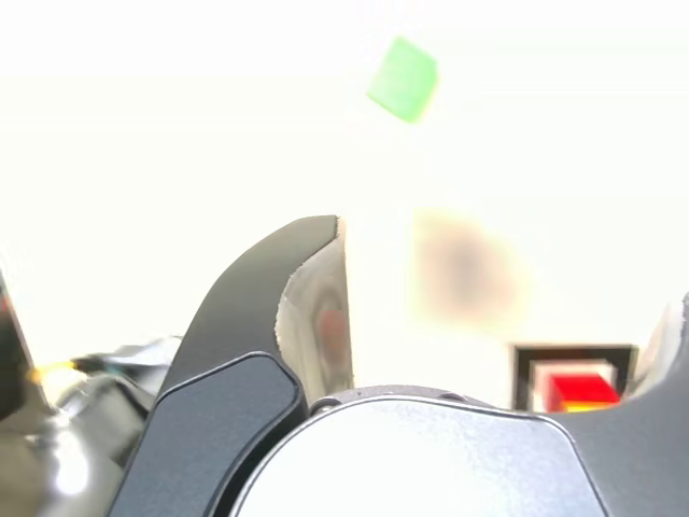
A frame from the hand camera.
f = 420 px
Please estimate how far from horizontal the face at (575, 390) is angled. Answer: 84°
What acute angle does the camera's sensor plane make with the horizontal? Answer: 20°
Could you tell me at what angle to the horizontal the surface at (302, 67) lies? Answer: 0°
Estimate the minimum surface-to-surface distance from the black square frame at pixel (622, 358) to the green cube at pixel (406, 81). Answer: 203 mm
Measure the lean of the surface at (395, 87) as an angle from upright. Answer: 90°
